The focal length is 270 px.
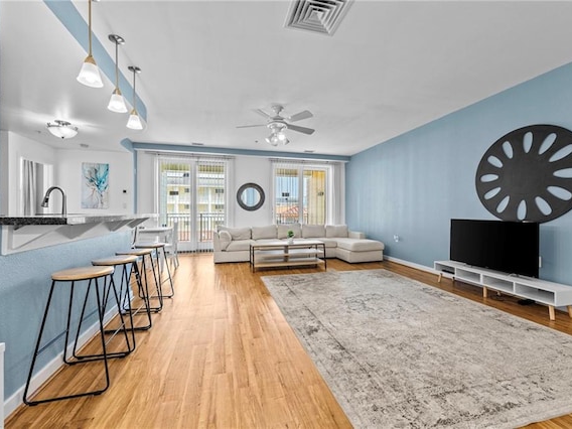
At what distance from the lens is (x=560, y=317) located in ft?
9.28

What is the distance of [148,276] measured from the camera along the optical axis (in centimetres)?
464

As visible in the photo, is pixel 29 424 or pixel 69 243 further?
pixel 69 243

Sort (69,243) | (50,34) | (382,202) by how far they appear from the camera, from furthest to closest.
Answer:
(382,202)
(69,243)
(50,34)

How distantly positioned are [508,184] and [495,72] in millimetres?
1413

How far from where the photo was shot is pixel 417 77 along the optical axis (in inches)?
127

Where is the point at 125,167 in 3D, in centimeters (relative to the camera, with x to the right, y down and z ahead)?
(-350, -102, 593)

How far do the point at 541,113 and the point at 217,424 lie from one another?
4466 mm

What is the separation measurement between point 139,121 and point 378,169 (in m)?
5.26

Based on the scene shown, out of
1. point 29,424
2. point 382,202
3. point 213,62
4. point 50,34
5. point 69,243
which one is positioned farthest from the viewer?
point 382,202

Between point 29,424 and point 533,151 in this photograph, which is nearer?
point 29,424

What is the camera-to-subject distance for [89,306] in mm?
2406

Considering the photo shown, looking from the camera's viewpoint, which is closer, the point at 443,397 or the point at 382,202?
the point at 443,397

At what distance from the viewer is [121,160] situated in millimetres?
5809

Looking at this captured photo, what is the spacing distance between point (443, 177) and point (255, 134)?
3638 millimetres

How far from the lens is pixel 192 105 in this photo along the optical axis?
411cm

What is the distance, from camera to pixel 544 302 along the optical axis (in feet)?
9.18

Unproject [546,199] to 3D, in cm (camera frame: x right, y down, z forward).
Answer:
(303, -17, 315)

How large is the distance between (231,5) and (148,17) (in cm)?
71

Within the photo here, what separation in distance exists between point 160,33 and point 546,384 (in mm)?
3937

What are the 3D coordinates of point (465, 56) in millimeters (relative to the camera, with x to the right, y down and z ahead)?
(1866, -1636, 2814)

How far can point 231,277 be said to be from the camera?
4546 millimetres

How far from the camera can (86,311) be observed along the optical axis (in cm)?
236
